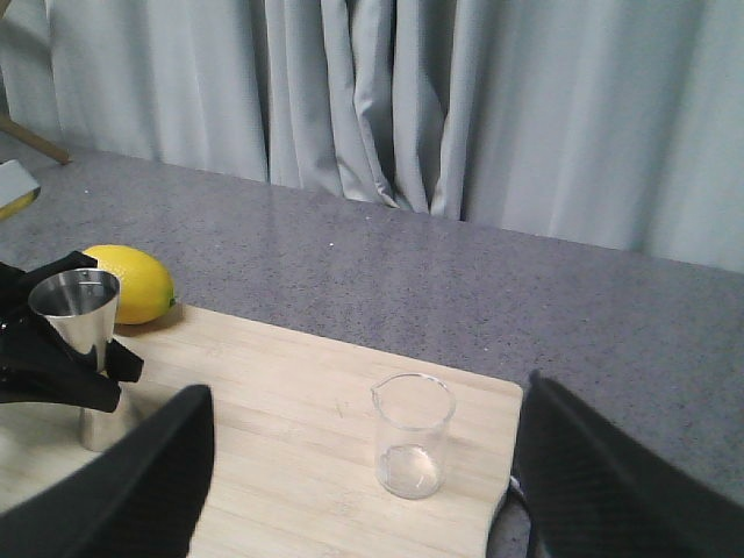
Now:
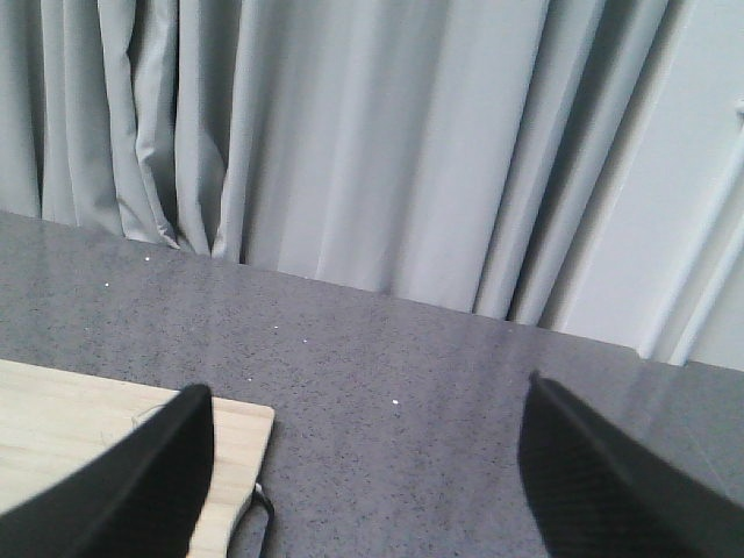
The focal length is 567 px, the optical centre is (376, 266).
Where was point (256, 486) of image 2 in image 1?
[511, 480]
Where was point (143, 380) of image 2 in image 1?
[373, 344]
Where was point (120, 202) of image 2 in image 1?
[339, 162]
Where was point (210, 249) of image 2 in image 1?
[429, 206]
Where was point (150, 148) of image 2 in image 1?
[368, 99]
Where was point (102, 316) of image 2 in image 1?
[329, 277]
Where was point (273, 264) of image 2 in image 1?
[498, 220]
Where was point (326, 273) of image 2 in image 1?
[561, 229]
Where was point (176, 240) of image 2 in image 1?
[394, 198]
